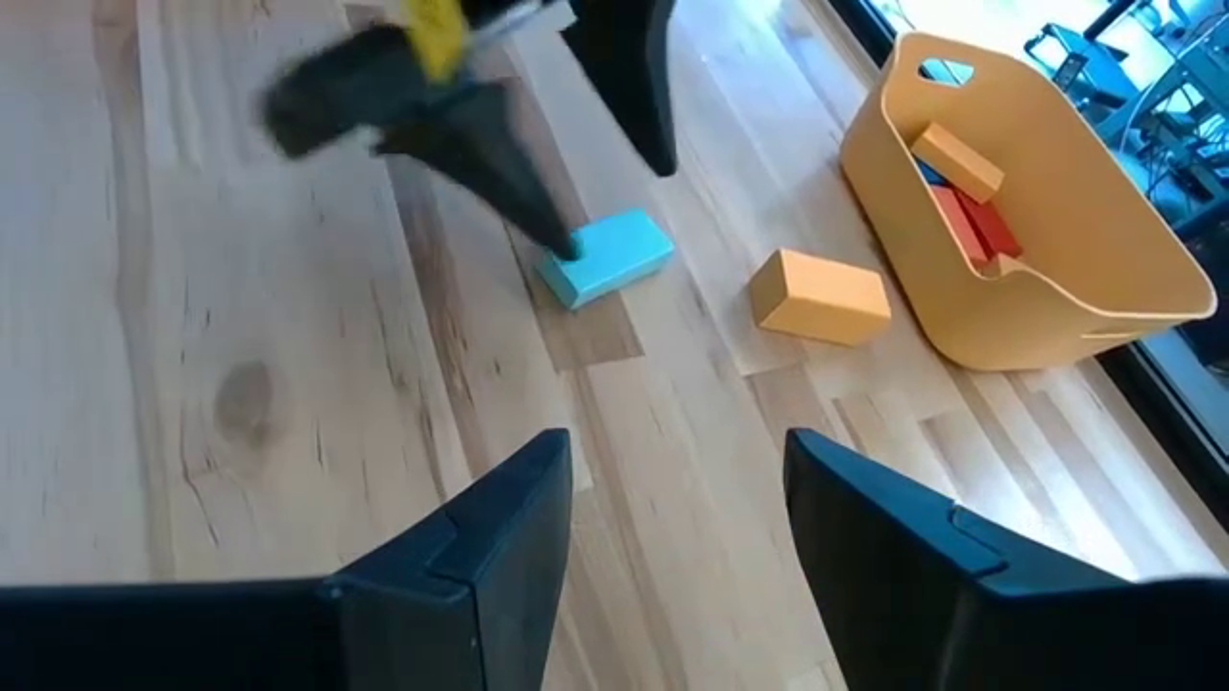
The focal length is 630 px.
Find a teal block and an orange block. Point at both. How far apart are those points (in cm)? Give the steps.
Teal block: at (625, 242), depth ≈ 28.5 cm
Orange block: at (817, 296), depth ≈ 29.3 cm
Gap in the image plane ≈ 9.3 cm
Depth gap = 29.3 - 28.5 = 0.8 cm
Total distance = sqrt(gap in the image plane^2 + depth gap^2) = sqrt(9.3^2 + 0.8^2) = 9.3 cm
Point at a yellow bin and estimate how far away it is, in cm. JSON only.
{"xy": [1103, 285], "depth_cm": 37.0}
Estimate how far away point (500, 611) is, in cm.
6.7
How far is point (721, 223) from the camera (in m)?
0.34
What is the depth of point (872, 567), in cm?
7.5
